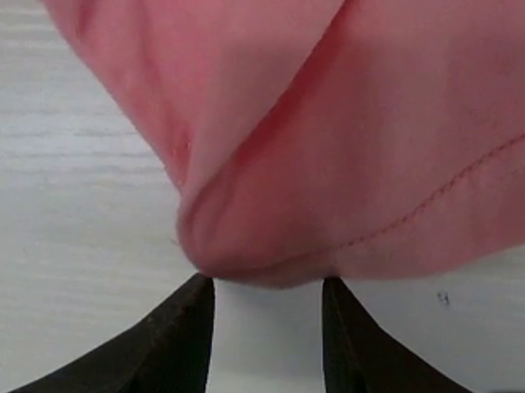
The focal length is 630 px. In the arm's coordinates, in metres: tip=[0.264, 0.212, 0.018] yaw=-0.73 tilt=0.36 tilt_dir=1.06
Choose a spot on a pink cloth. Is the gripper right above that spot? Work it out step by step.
Pink cloth: pixel (302, 5)
Spot straight below the gripper: (267, 279)
Error right in the picture ≈ 0.009 m
Error up in the picture ≈ 0.065 m
Picture right, in the arm's axes = (cos(yaw), sin(yaw)) = (cos(-0.73), sin(-0.73)) = (0.745, -0.667)
Picture up, in the arm's axes = (-sin(yaw), cos(yaw)) = (0.667, 0.745)
Move = error right × picture right + error up × picture up = 0.009 × (0.745, -0.667) + 0.065 × (0.667, 0.745) = (0.050, 0.042) m
New position = tip + move = (0.264, 0.212) + (0.050, 0.042) = (0.314, 0.254) m
Distance to move = √(0.050² + 0.042²) = 0.065 m
Lined up (within 0.02 m)? 0.065 ≥ 0.02, so no
